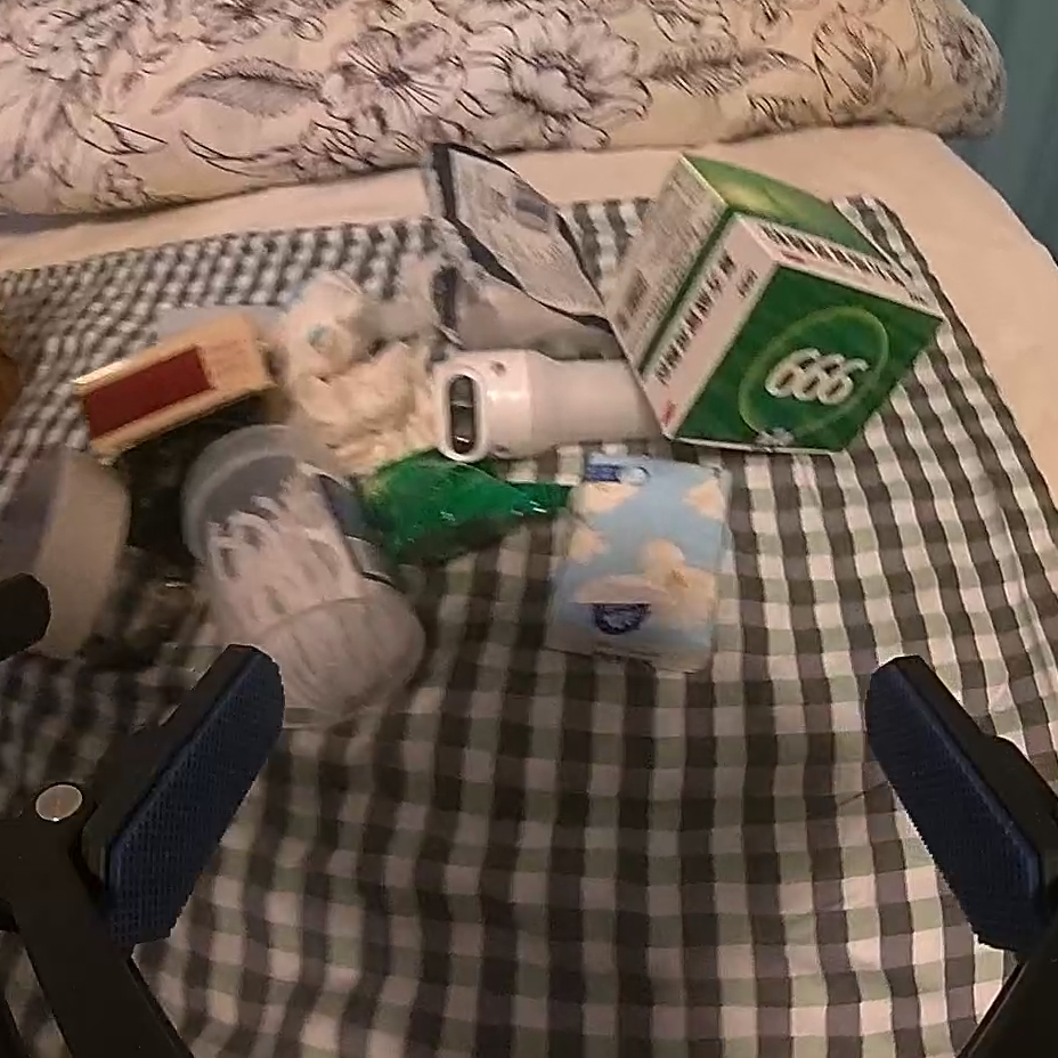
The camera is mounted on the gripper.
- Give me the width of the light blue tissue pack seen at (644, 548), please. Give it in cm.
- 5.1cm.
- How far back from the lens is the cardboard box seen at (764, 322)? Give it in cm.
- 21.3cm.
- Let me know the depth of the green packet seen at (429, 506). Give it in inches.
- 9.3in.
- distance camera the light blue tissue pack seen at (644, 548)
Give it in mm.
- 229mm.
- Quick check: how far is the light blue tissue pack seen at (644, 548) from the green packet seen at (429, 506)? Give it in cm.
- 7.4cm.
